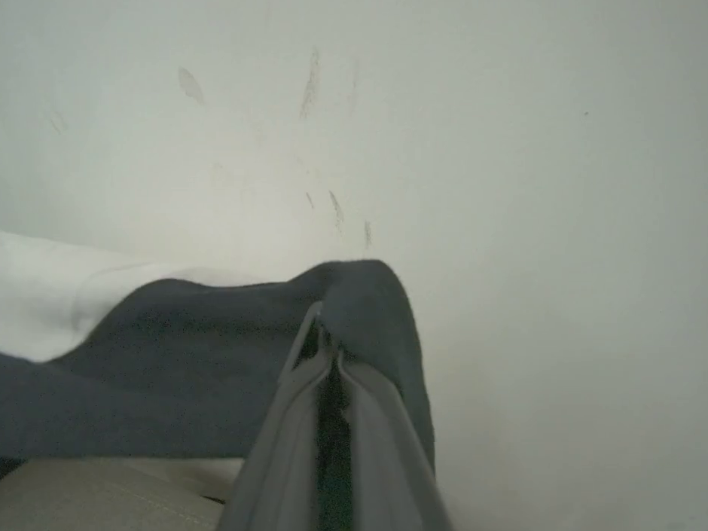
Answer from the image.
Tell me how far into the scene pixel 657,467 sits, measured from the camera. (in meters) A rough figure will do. 0.21 m, roughly.
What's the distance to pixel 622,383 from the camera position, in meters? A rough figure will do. About 0.19 m.
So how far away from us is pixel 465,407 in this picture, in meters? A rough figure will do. Its depth is about 0.22 m.
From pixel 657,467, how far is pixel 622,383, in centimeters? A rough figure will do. Around 7 cm.
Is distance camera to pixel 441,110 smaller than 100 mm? No
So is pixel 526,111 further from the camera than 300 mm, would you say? No
